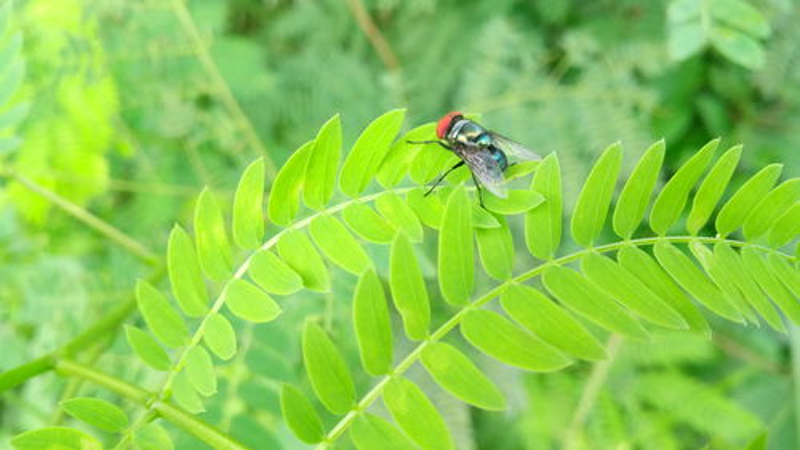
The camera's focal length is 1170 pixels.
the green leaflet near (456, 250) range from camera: 3.8 inches
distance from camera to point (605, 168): 3.9 inches
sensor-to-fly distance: 4.3 inches
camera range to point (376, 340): 3.8 inches
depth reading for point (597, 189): 3.9 inches
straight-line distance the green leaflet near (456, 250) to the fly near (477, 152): 0.6 inches
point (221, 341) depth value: 4.1 inches
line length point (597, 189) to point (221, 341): 1.4 inches
